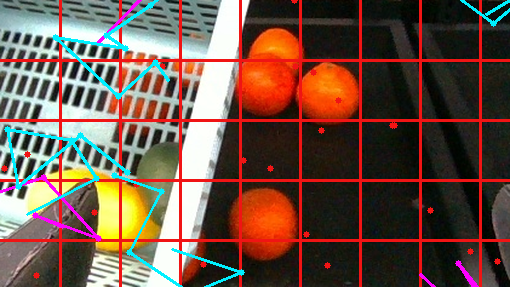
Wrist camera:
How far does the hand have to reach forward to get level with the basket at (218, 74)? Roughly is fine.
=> about 180 millimeters
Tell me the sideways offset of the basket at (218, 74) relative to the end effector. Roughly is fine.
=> 31 millimeters left
